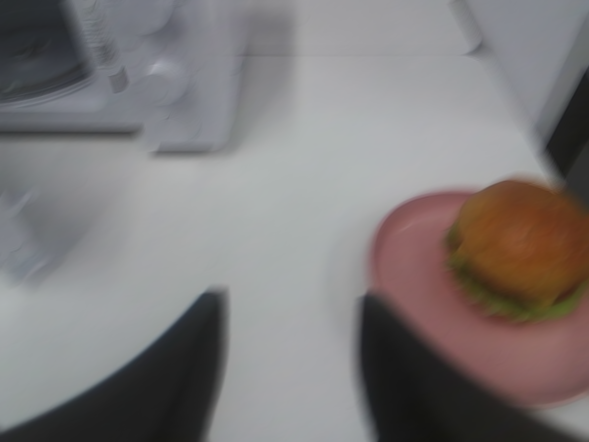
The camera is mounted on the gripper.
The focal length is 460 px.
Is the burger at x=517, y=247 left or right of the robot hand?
right

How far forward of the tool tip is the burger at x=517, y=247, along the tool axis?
20 cm

